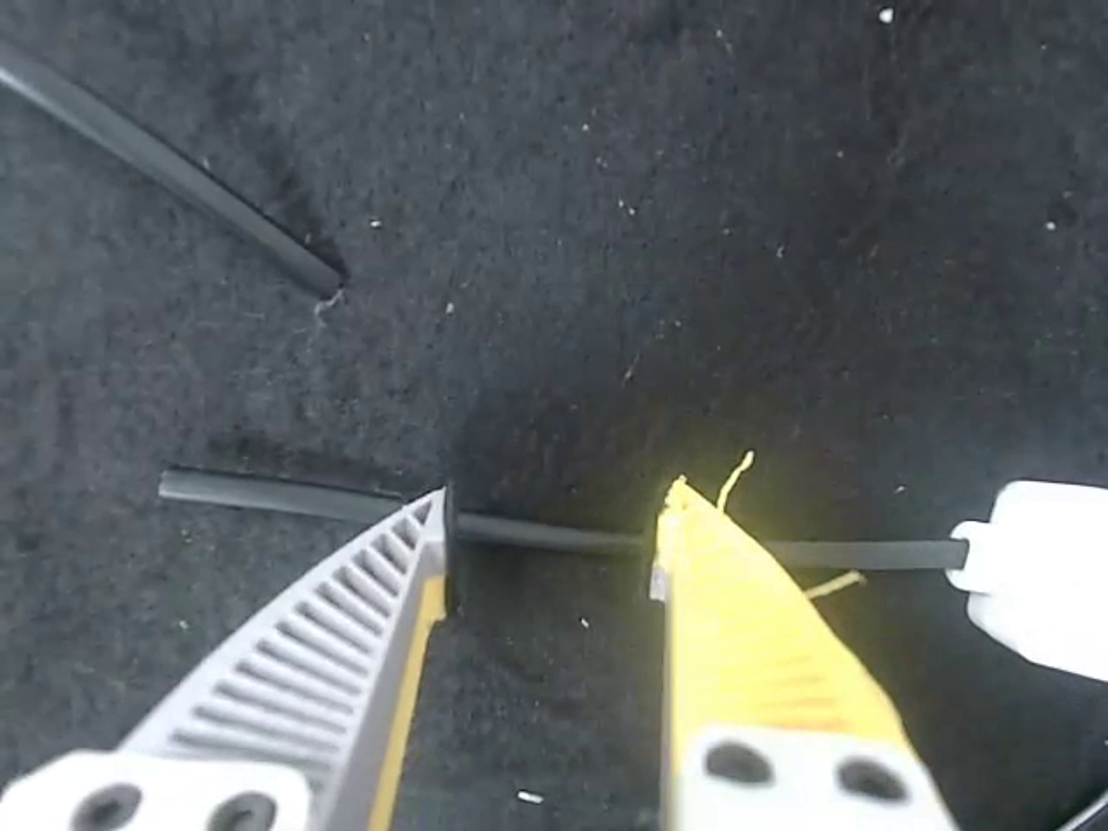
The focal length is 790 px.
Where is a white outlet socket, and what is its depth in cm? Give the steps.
Location: (1044, 570)
Endpoints: (1027, 482), (1027, 658)
Span in pixels = 658 - 482 = 176 px
Actual span ≈ 3.0 cm
Depth = focal length * actual span / span in pixels = 790 * 3.0 / 176 = 13.5 cm
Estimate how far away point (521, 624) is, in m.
0.139
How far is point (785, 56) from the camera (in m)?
0.137
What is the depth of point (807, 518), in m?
0.143
